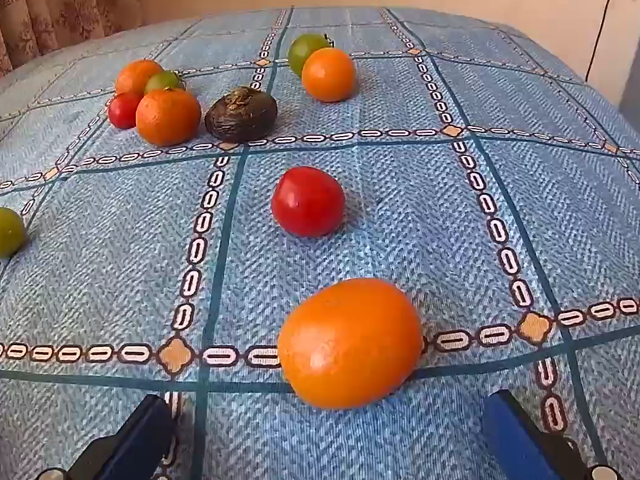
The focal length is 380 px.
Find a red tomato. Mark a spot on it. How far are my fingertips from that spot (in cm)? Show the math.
Where the fingertips would meet: at (330, 393), depth ≈ 12.9 cm
Red tomato: at (307, 200), depth ≈ 14.0 cm
Forward = object depth - fingertip depth = 14.0 - 12.9 = 1.1 cm
Right of the fingertips ≈ -0.8 cm
Down from the fingertips ≈ -6.9 cm
Total distance = sqrt(forward^2 + right^2 + down^2) = sqrt(1.1^2 + (-0.8)^2 + (-6.9)^2) = 7.0 cm
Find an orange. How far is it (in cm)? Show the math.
Position in the image: (349, 342)
Edges: (283, 371), (418, 316)
Apparent span = sqrt((418 - 283)^2 + (371 - 316)^2) = 146 px
True span ≈ 4.0 cm
Depth = focal length * true span / apparent span = 380 * 4.0 / 146 = 10.4 cm
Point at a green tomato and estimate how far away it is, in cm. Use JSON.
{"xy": [304, 44], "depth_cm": 23.1}
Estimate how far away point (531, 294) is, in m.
0.130
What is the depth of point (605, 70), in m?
0.928
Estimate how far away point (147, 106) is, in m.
0.182
